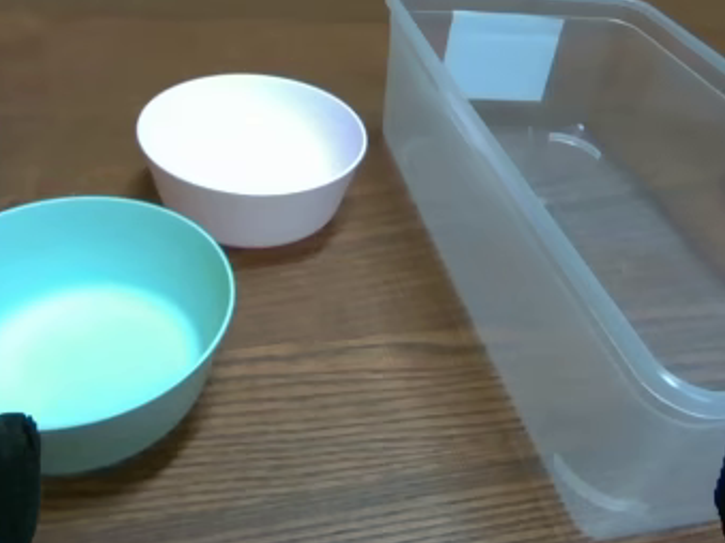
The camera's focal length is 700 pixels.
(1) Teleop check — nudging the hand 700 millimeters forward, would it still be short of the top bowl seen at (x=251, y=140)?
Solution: no
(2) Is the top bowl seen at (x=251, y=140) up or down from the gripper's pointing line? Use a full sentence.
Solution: In gripper coordinates, the vertical direction toward the top bowl seen at (x=251, y=140) is down.
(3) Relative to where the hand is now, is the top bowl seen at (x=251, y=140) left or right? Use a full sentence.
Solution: Aligning the TCP with the top bowl seen at (x=251, y=140) requires a shift to the left.
